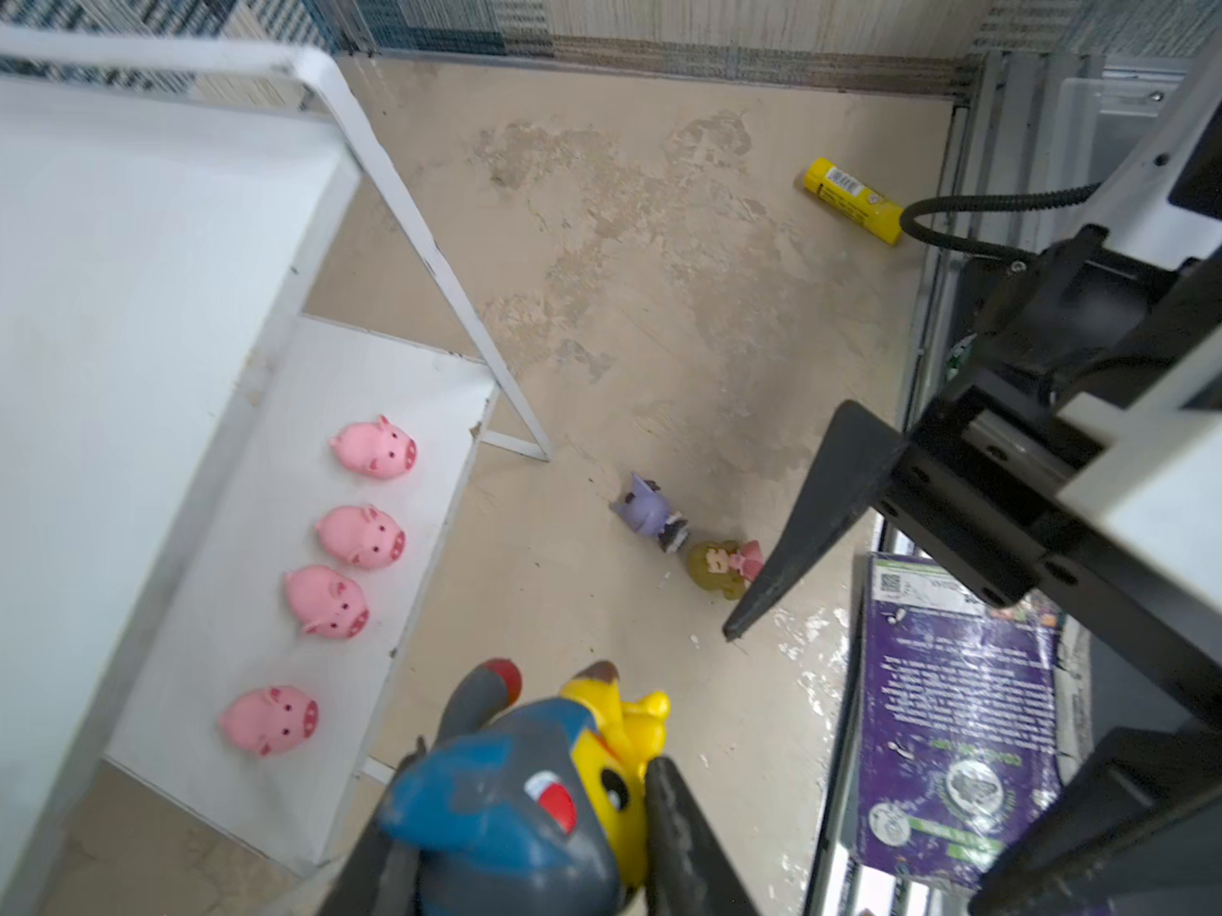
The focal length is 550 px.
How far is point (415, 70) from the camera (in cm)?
66.9
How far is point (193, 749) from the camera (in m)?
0.325
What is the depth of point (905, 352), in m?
0.460
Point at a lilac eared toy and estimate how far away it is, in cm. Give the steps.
Position in the image: (642, 510)
Opposite edges: (629, 492), (682, 545)
Size in the image = sqrt((682 - 629)^2 + (545 - 492)^2) = 75 px
Physical size ≈ 5.6 cm
Depth = focal length * physical size / size in the image = 550 * 5.6 / 75 = 41.1 cm
